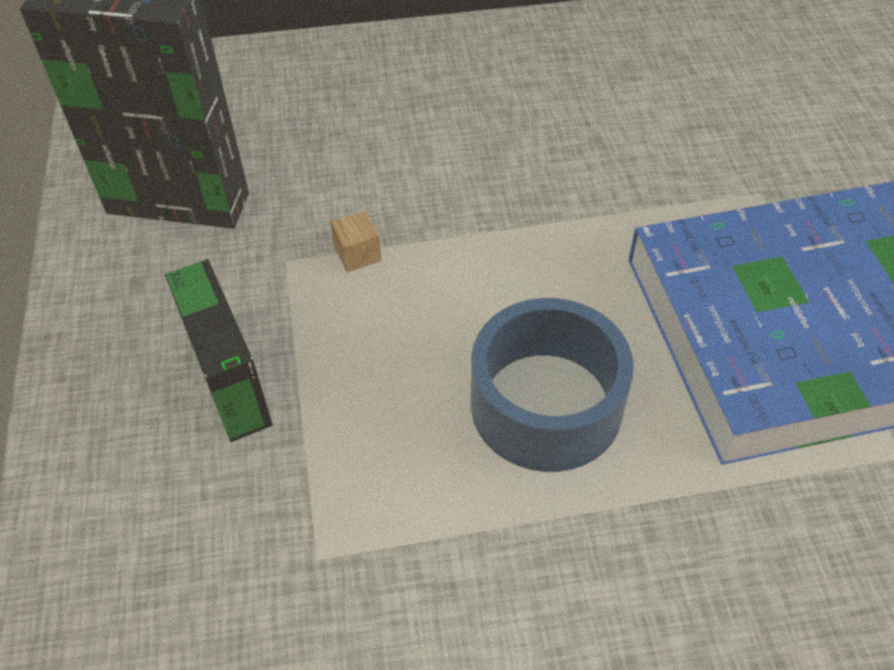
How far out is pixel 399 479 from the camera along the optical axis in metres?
0.563

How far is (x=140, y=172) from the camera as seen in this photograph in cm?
65.5

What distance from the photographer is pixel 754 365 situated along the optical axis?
0.567m

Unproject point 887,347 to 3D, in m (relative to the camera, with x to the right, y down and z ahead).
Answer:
(0.264, 0.008, 0.574)

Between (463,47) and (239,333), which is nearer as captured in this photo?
(239,333)

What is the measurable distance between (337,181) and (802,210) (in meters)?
0.330

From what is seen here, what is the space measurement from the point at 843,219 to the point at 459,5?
1.657 ft

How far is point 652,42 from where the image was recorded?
81.2cm

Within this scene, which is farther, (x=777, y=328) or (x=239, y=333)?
(x=777, y=328)

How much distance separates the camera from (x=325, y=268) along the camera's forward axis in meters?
0.663

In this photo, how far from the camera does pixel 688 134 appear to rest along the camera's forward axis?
74.2 centimetres

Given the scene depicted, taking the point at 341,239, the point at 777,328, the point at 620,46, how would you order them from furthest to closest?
the point at 620,46 > the point at 341,239 > the point at 777,328

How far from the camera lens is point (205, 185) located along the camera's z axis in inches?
25.77

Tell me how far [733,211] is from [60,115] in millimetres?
524

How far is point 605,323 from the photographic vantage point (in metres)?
0.570

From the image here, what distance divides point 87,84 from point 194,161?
0.263 ft

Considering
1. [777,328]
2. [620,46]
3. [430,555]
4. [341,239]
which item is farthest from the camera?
[620,46]

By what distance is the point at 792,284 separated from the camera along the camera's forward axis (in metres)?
0.604

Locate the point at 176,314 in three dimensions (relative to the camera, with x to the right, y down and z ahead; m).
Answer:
(-0.181, -0.014, 0.641)

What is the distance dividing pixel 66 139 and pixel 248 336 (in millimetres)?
256

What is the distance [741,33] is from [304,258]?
43.3 cm

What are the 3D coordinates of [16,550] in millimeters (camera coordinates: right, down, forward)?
(-243, 122, 539)

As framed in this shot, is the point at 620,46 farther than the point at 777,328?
Yes
